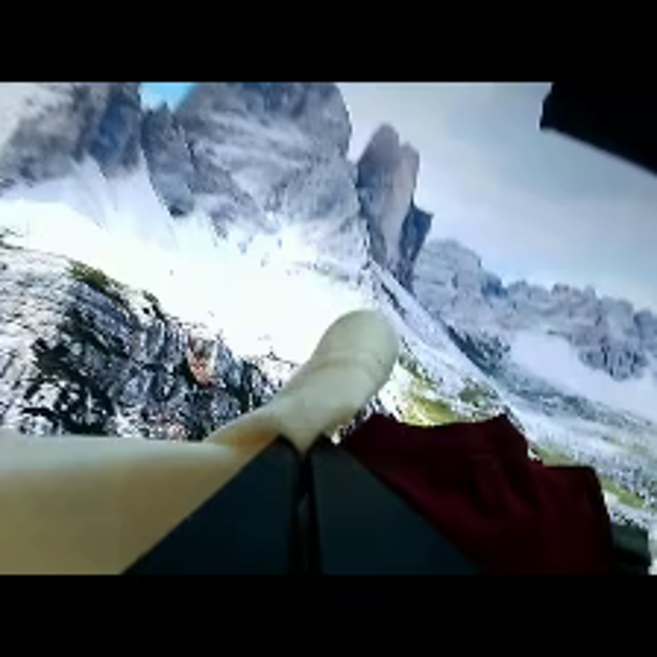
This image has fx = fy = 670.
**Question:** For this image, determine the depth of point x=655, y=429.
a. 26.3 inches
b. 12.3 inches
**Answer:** a

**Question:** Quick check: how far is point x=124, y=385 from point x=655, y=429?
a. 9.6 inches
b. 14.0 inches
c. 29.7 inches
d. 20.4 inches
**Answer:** d

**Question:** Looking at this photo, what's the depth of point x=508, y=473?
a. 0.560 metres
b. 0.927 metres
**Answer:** a

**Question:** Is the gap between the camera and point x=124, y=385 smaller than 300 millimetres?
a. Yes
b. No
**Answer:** b

